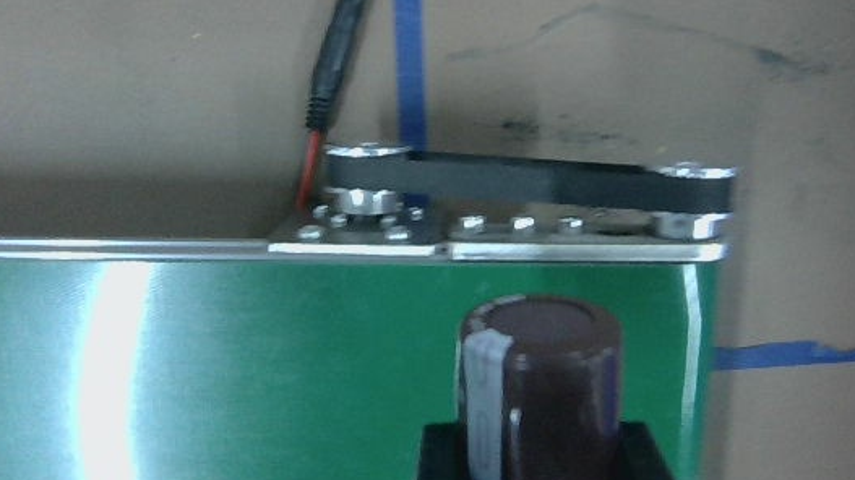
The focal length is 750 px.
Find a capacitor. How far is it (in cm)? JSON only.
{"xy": [541, 357], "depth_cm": 12.3}
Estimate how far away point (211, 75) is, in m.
0.24
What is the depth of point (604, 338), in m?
0.13
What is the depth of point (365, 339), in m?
0.19
